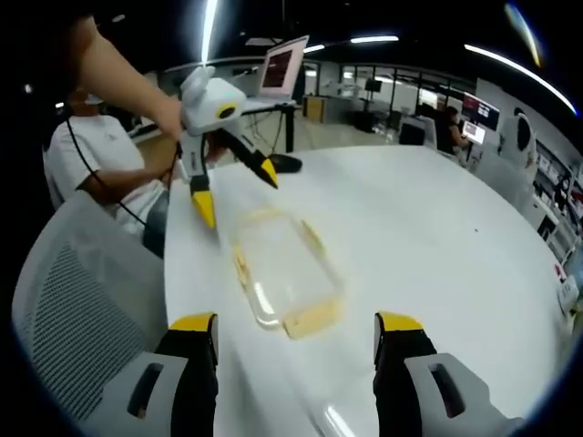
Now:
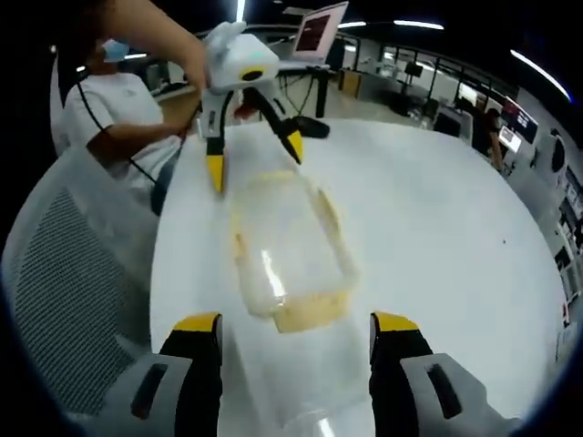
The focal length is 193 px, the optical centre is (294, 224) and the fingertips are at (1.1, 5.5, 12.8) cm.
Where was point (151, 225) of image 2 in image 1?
[156, 266]
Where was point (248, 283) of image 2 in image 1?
[256, 302]
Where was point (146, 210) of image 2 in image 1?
[149, 252]
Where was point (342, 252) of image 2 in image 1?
[329, 267]
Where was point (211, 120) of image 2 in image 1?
[193, 160]
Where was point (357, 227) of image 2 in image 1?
[338, 245]
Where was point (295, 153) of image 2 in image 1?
[270, 179]
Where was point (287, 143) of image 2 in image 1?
[261, 172]
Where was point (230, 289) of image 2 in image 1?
[242, 311]
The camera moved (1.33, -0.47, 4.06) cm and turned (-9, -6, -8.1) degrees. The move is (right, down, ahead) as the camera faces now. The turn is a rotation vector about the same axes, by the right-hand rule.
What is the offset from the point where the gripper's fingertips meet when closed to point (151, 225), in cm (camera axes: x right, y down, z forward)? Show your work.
Same point in image 1: (156, 266)
Lens distortion: noticeable, but triangulation still works here
Without the rotation = (156, 266) rotated by (9, 6, 8.1) degrees = (184, 217)
Parallax in x = 184 − 151 = 33 px
Pixels from centre = 184 − 294 = -110 px
Depth = (focal length × move right − pixels from centre × move ahead) / parallax = (193 × 1.33 − (-110) × 4.06) / 33 = (256.69 − (-446.6)) / 33 = 703.29 / 33 = 21.3 cm
Right of the camera ≈ -19.8 cm
Down from the camera ≈ 0.1 cm
Offset = (right, down, depth) − fingertips = (-19.8, 0.1, 21.3) − (1.1, 5.5, 12.8) = (-20.9, -5.4, 8.5) cm
Would the fingertips close on that exact spot? no
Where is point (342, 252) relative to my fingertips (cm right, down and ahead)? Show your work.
Same point in image 1: (329, 267)
Lens distortion: small
Without the rotation = (329, 267) rotated by (9, 6, 8.1) degrees = (345, 243)
Parallax in y = 243 − 252 = -9 px, too small to triangulate
Depth ≈ 20.2 cm
Right of the camera ≈ 5.2 cm
Down from the camera ≈ 3.1 cm
Offset = (right, down, depth) − fingertips = (5.2, 3.1, 20.2) − (1.1, 5.5, 12.8) = (4.1, -2.4, 7.4) cm
Would the fingertips close on that exact spot? no
